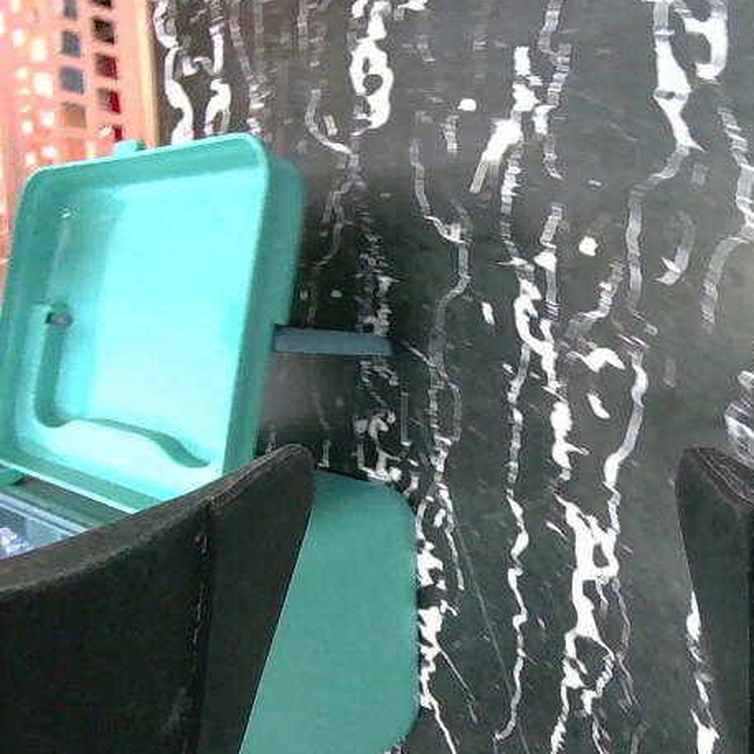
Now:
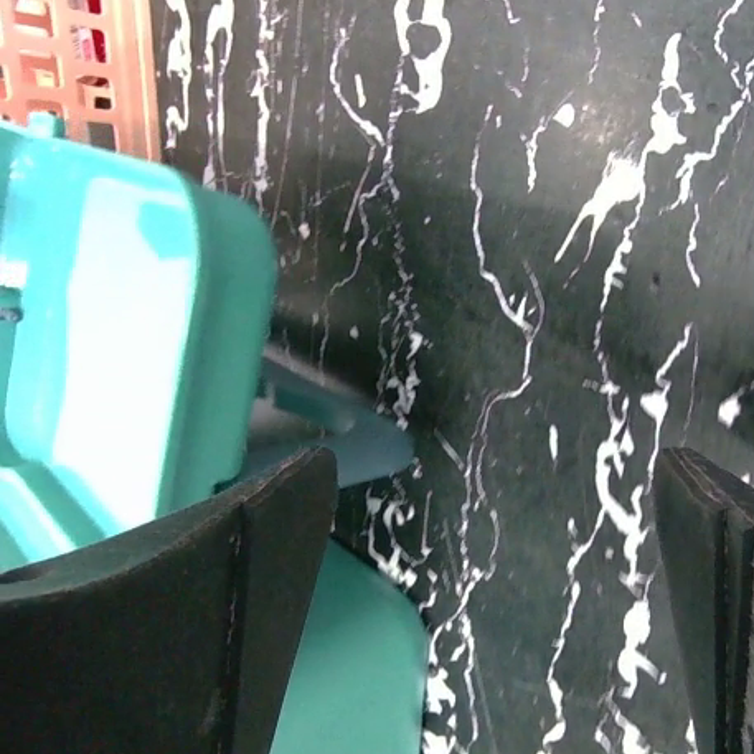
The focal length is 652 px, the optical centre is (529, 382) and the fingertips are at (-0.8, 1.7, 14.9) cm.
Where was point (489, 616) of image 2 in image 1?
[459, 471]
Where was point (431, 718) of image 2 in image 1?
[424, 592]
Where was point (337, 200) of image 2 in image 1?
[317, 203]
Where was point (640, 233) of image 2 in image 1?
[524, 160]
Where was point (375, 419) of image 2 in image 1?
[359, 335]
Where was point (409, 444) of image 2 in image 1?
[387, 343]
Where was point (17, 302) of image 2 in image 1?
[66, 311]
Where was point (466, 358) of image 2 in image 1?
[422, 279]
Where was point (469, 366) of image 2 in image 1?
[425, 283]
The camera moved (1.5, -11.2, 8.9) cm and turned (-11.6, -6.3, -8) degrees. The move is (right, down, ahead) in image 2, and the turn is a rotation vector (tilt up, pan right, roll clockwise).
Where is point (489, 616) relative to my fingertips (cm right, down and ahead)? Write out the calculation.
Same point in image 1: (459, 471)
Lens distortion: small
Without the rotation = (459, 471) rotated by (11.6, 6.3, 8) degrees = (529, 333)
Disparity in y = 333 - 616 = -283 px
Pixels from centre = 333 - 382 = -49 px
Depth = (focal length · move down - pixels from centre · move ahead) / disparity = (652 · (-11.2) - (-49) · 8.9) / (-283) = (-7302.4 - (-436.1)) / (-283) = -6866.3 / (-283) = 24.3 cm
Right of the camera = (x - centre x) · depth / focal length = (489 - 529) · 24.3 / 652 = -1.5 cm
Down from the camera = (y - centre y) · depth / focal length = (616 - 382) · 24.3 / 652 = 8.7 cm
From the fingertips = (right, down, depth) - fingertips = (-1.5, 8.7, 24.3) - (-0.8, 1.7, 14.9) = (-0.7, 7.0, 9.4) cm
Would closing now pinch that exact spot? no
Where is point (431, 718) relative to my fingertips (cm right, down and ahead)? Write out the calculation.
Same point in image 1: (424, 592)
Lens distortion: small
Without the rotation = (424, 592) rotated by (11.6, 6.3, 8) degrees = (482, 441)
Disparity in y = 441 - 718 = -277 px
Pixels from centre = 441 - 382 = 59 px
Depth = (focal length · move down - pixels from centre · move ahead) / disparity = (652 · (-11.2) - 59 · 8.9) / (-277) = (-7302.4 - 525.1) / (-277) = -7827.5 / (-277) = 28.3 cm
Right of the camera ≈ -4.3 cm
Down from the camera ≈ 14.8 cm
From the fingertips = (right, down, depth) - fingertips = (-4.3, 14.8, 28.3) - (-0.8, 1.7, 14.9) = (-3.5, 13.1, 13.4) cm
Would closing now pinch that exact spot? no
